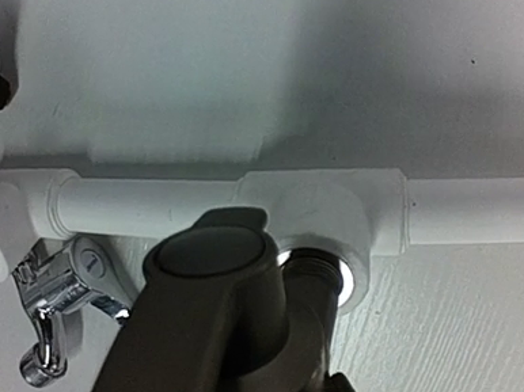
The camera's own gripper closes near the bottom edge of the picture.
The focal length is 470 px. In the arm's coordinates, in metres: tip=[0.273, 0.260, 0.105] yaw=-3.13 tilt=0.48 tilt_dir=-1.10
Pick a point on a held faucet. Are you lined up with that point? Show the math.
Held faucet: pixel (312, 286)
Where the gripper would land: (277, 390)
Gap right in the image ≈ 0.004 m
Gap up in the image ≈ 0.017 m
Image right, in the arm's axes = (cos(yaw), sin(yaw)) = (cos(-3.13), sin(-3.13)) = (-1.000, -0.012)
Image up, in the arm's axes = (-sin(yaw), cos(yaw)) = (0.012, -1.000)
Move = gap right · image right + gap up · image up = 0.004 · (-1.000, -0.012) + 0.017 · (0.012, -1.000) = (-0.004, -0.017) m
Target = tip + move = (0.273, 0.260) + (-0.004, -0.017) = (0.269, 0.243) m
Distance to move = √((-0.004)² + (-0.017)²) = 0.017 m
Lined up (within 0.02 m)? 0.017 < 0.02, so yes
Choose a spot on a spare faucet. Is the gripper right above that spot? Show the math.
Spare faucet: pixel (57, 308)
Where the gripper would land: (277, 390)
Gap right in the image ≈ -0.128 m
Gap up in the image ≈ -0.027 m, after correcting for the viewing angle (in raw pixels, the point is above the landing spot)
Image right, in the arm's axes = (cos(yaw), sin(yaw)) = (cos(-3.13), sin(-3.13)) = (-1.000, -0.012)
Image up, in the arm's axes = (-sin(yaw), cos(yaw)) = (0.012, -1.000)
Move = gap right · image right + gap up · image up = -0.128 · (-1.000, -0.012) + (-0.027) · (0.012, -1.000) = (0.128, 0.029) m
Target = tip + move = (0.273, 0.260) + (0.128, 0.029) = (0.401, 0.289) m
Distance to move = √(0.128² + 0.029²) = 0.131 m
Lined up (within 0.02 m)? 0.131 ≥ 0.02, so no
